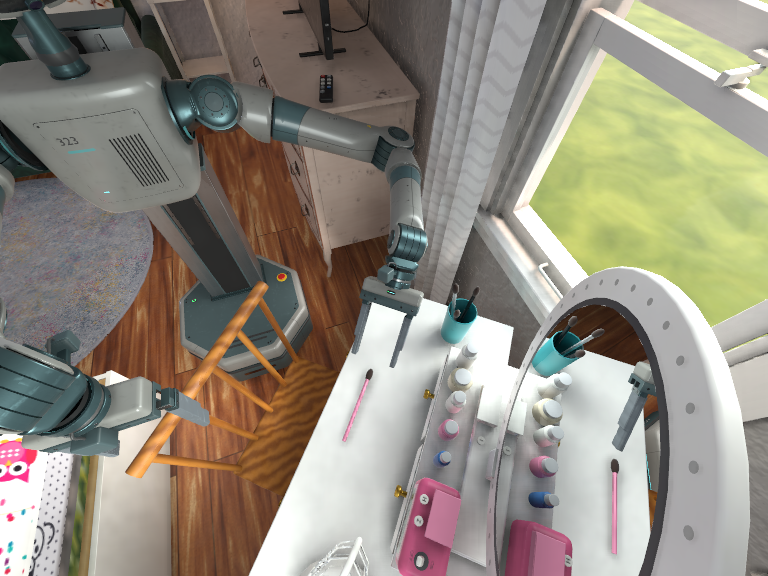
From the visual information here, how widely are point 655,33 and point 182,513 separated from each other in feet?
24.860

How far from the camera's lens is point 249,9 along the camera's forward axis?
5.096 feet

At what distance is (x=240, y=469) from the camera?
0.984 m

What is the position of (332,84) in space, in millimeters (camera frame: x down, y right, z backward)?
(-723, -183, -1171)

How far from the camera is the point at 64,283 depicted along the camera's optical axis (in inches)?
72.92

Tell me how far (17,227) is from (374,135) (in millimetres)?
2588

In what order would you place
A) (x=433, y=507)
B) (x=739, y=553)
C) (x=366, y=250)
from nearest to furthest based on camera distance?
(x=739, y=553) < (x=433, y=507) < (x=366, y=250)

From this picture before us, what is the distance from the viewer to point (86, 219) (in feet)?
6.934

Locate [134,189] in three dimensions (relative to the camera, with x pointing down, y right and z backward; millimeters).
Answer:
(-238, -602, -795)

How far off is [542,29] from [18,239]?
114.10 inches

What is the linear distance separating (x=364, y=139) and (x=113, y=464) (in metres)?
1.290

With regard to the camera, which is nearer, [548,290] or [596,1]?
[596,1]

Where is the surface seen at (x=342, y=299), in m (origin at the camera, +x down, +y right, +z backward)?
(0.064, -0.232, -1.842)

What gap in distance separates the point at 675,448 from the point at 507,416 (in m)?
0.406

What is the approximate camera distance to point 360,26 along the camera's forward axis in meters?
1.478

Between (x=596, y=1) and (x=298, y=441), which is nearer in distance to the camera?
(x=596, y=1)

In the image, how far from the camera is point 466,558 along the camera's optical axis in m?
0.557

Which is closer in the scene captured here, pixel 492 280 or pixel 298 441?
pixel 298 441

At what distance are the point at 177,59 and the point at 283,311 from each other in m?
2.243

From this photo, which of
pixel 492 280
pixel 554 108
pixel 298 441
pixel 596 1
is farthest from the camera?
pixel 492 280

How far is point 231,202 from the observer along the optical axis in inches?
87.85

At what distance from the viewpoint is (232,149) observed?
254.0 centimetres

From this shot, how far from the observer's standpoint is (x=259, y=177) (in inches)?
93.44
